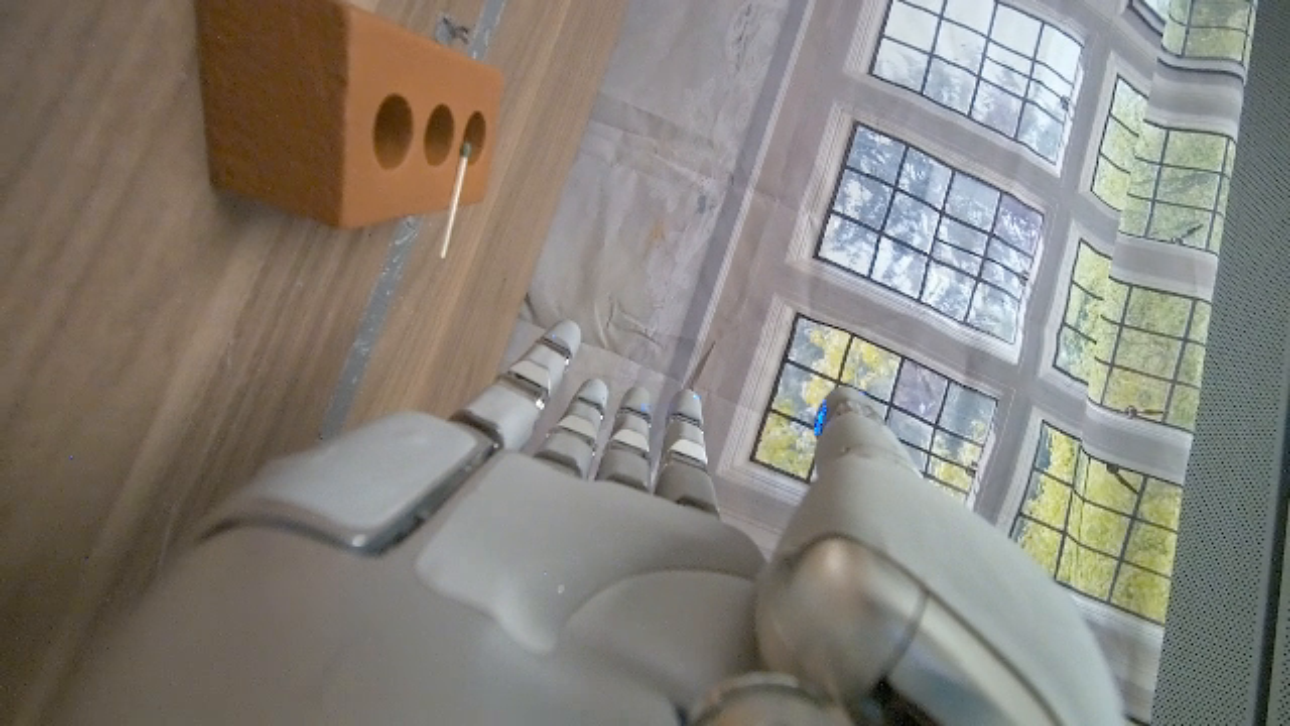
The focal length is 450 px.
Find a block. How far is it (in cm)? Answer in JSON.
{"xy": [331, 111], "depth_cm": 12.0}
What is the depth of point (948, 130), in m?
0.554
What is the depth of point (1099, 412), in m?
0.613
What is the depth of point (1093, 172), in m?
0.597
